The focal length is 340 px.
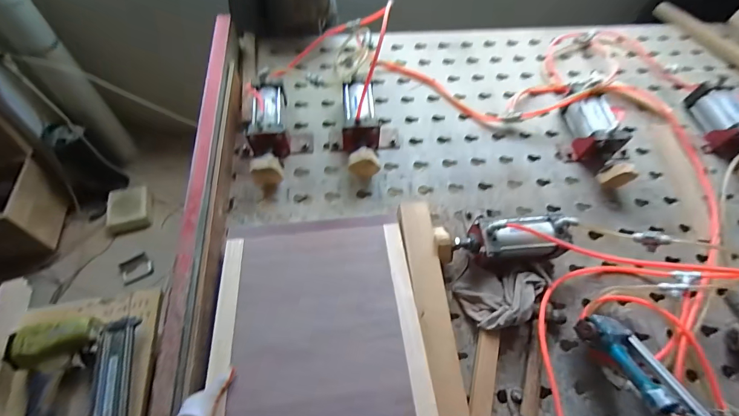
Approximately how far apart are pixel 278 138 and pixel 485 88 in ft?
2.346

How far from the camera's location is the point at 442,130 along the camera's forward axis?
1080mm

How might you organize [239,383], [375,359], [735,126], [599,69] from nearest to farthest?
[239,383]
[375,359]
[735,126]
[599,69]

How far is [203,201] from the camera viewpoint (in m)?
0.813

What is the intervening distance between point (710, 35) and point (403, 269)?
1568 mm

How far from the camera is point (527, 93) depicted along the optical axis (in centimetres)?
114.3

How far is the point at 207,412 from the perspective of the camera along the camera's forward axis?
23.26 inches

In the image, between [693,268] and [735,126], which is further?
[735,126]

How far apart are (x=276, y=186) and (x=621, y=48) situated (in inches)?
53.60

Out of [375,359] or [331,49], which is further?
[331,49]

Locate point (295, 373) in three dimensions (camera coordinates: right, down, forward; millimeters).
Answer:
(-138, 310, 643)

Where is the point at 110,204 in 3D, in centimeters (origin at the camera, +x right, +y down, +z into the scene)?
(-126.3, -1.6, 168.3)

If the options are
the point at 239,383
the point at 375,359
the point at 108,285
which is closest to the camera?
the point at 239,383

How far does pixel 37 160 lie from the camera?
140.9 centimetres

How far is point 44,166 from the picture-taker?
144.4 centimetres

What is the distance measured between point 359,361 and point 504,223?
442 mm

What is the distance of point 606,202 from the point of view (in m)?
0.975

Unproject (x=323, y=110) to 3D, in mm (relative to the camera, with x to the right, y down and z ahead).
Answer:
(-148, -313, 1105)

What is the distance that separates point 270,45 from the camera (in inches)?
48.31

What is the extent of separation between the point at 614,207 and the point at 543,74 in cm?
53.1

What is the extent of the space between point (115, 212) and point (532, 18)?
107.90 inches

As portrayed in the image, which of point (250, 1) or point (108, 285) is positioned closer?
point (250, 1)

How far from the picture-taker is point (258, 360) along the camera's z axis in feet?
2.040
